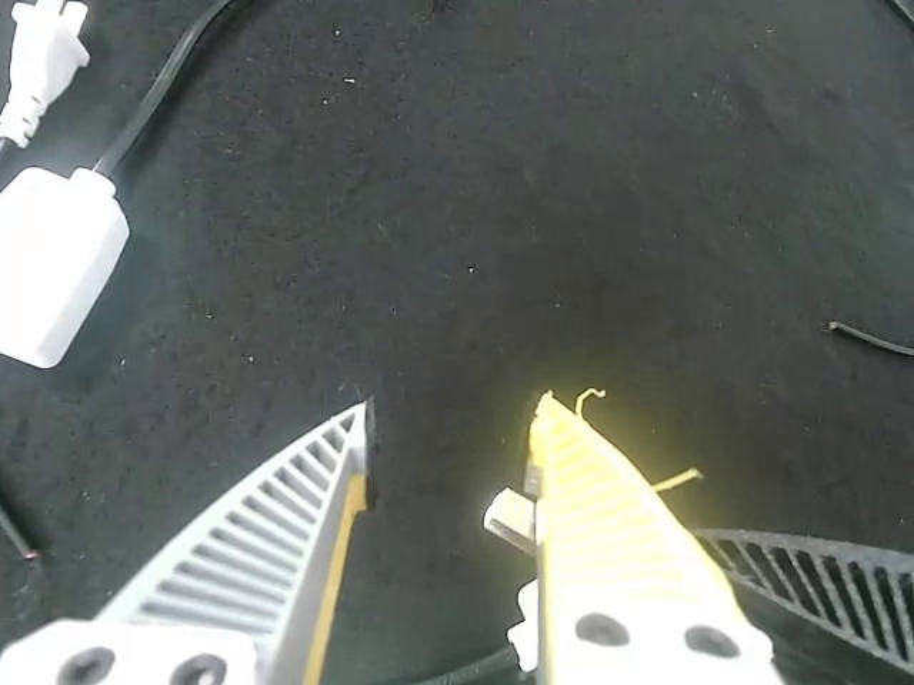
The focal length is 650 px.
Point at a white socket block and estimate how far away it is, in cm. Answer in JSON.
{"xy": [64, 231], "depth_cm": 17.7}
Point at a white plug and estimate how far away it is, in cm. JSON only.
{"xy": [49, 53], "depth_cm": 19.3}
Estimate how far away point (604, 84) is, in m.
0.26
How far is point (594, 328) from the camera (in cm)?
22.3
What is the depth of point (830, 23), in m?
0.30
